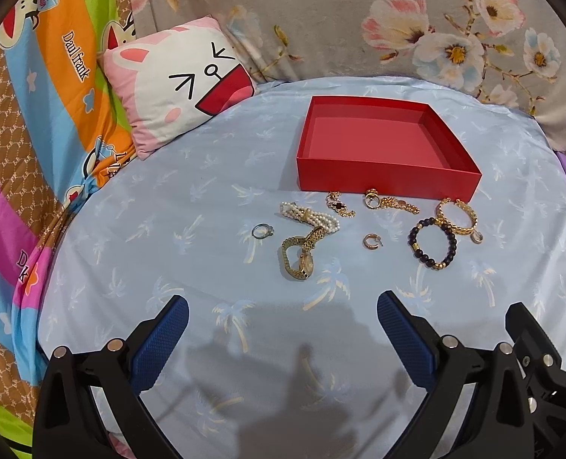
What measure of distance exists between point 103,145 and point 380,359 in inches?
25.74

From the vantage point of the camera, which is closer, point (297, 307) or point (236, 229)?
point (297, 307)

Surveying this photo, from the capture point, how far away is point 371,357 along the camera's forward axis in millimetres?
159

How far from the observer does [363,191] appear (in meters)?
0.275

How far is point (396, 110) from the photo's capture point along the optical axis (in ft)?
1.253

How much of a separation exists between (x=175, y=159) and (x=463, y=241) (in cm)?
49.3

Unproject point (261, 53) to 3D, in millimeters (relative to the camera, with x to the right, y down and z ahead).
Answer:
(-62, -510, 530)

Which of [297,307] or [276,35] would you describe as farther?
[276,35]

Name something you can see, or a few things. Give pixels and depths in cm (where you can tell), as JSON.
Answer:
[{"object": "gold watch", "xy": [299, 253]}, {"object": "pearl bracelet", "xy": [310, 216]}, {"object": "empty box", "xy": [387, 173], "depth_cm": 24.5}, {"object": "bed sheet", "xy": [167, 245], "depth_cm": 26.5}]

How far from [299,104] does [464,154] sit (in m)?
0.368

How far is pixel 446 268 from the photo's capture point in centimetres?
19.5

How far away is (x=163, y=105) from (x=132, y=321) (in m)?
0.446

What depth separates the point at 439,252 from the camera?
20.9cm

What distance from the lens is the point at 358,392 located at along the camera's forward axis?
5.57 inches

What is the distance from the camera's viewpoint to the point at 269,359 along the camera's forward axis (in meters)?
0.171

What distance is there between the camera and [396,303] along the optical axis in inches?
3.70

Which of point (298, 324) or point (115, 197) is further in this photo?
point (115, 197)

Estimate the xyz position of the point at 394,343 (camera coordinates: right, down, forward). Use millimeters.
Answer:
(51, 52, 87)
